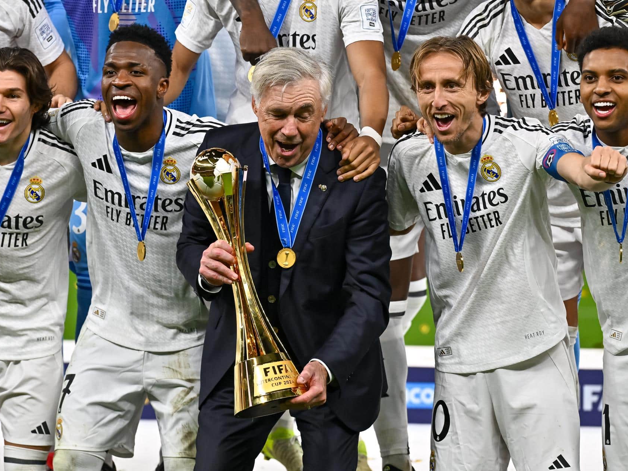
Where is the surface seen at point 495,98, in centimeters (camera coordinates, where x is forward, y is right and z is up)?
(975, 92, 70)

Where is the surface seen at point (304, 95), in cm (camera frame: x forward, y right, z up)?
(718, -4, 52)

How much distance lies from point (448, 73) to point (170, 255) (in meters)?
1.58

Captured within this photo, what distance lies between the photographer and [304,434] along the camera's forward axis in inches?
289

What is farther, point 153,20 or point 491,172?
point 153,20

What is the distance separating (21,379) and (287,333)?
1739 millimetres

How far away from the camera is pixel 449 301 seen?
8.03 meters

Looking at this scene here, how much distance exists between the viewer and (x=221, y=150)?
684 centimetres

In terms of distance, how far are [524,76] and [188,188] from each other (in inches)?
83.2

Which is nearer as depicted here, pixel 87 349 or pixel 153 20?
pixel 87 349

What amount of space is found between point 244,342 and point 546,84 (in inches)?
119

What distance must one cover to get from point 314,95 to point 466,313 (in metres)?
1.24

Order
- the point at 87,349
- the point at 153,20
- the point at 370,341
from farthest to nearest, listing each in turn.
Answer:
the point at 153,20 > the point at 87,349 > the point at 370,341

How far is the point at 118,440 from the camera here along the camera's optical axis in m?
8.40

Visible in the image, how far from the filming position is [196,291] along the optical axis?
7.23 m

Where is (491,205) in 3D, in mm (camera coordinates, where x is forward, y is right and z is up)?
(7798, 721, 121)

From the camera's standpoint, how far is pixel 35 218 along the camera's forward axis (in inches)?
339

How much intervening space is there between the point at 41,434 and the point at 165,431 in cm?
57

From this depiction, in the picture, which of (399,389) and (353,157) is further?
(399,389)

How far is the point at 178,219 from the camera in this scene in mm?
8358

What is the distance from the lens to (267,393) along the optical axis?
254 inches

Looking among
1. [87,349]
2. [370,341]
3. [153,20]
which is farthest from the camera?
[153,20]

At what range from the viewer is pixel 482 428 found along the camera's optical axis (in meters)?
7.82
